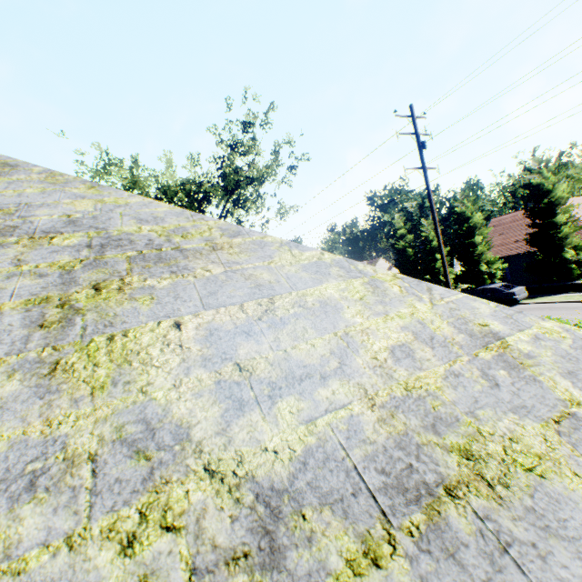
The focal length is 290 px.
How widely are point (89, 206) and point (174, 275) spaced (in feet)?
4.19

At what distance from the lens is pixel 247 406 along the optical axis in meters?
1.03

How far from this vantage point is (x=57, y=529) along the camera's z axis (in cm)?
72

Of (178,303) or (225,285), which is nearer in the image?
(178,303)

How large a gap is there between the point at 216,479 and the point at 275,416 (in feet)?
0.85

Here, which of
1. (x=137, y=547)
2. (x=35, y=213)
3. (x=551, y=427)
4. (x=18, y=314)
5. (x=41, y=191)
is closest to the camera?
(x=137, y=547)

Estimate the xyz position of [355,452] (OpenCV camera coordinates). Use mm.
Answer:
(206, 518, 933)

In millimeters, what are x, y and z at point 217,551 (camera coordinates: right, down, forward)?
(-178, 635, 709)

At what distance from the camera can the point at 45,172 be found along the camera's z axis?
2865 millimetres

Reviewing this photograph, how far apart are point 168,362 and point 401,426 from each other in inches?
35.5

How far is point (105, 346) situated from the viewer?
1188mm

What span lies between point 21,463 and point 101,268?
105cm

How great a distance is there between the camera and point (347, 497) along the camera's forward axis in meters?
0.83

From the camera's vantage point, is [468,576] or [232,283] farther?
[232,283]

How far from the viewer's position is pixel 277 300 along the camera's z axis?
1.54m

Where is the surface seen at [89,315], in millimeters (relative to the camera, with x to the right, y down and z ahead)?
(-917, 110, 1324)

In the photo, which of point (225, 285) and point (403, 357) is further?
point (225, 285)

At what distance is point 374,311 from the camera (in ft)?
5.05

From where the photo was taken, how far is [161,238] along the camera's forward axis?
197 cm

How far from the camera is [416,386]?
117 centimetres

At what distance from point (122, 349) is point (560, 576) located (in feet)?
4.96

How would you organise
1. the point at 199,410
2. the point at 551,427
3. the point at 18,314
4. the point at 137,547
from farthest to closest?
the point at 18,314
the point at 551,427
the point at 199,410
the point at 137,547

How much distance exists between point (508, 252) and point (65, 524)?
35596 millimetres
